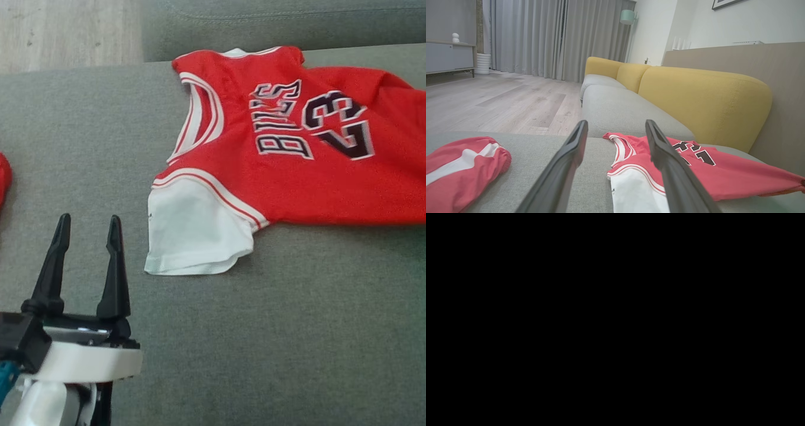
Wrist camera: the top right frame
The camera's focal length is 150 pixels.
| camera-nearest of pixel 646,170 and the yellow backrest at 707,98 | pixel 646,170 |
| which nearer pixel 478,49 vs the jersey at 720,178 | the jersey at 720,178 |
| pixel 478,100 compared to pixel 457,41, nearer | pixel 478,100 |
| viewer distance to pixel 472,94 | 1.52 meters |
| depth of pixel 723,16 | 1.35 meters |
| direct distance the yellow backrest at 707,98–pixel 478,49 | 3.43 meters |
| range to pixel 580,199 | 0.22 meters |
